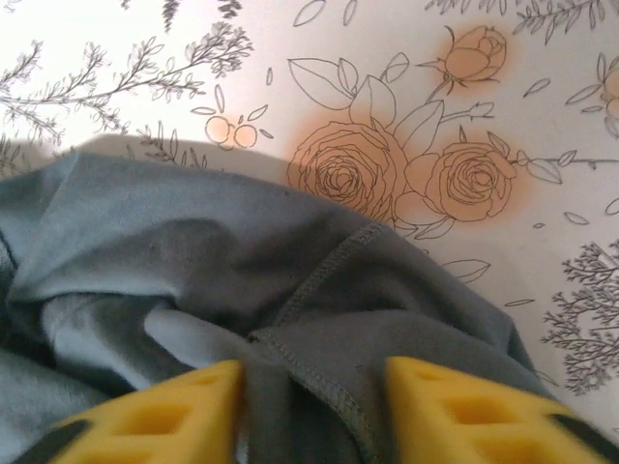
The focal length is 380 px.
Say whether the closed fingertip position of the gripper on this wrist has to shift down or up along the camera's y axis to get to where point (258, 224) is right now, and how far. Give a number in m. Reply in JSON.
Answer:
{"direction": "up", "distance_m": 0.038}

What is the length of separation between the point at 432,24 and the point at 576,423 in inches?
4.52

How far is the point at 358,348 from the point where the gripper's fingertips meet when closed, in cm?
1.2

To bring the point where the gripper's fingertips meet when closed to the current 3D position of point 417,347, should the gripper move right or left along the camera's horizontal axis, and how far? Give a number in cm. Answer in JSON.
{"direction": "right", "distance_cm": 2.6}

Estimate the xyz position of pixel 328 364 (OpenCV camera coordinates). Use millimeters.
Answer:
(4, 31, 88)

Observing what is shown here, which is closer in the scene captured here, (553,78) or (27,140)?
(553,78)

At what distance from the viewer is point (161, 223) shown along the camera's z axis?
0.119 m

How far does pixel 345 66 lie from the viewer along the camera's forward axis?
0.125 m

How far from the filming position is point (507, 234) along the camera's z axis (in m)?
0.123

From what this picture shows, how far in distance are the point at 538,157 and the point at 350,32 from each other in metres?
0.073

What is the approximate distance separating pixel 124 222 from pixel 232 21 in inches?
3.04

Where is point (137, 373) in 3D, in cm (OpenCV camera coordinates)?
(-5.0, 4.1, 10.8)

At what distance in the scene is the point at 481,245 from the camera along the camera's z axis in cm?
12.4

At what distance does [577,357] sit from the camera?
123 millimetres

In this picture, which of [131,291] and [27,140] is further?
[27,140]

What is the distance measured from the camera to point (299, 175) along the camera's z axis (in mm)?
130

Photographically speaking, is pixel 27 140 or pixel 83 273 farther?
pixel 27 140

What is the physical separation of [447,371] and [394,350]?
0.017 metres

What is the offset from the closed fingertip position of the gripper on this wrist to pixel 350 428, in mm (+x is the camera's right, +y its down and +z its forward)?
(7, 7, -13)

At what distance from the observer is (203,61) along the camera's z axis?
132mm

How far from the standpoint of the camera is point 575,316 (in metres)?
0.122

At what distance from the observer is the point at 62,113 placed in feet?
0.461

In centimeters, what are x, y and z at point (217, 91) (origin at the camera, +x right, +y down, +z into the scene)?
(-3.3, -4.9, 13.2)

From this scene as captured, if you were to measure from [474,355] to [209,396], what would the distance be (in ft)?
0.219

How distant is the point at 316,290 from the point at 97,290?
0.069 meters
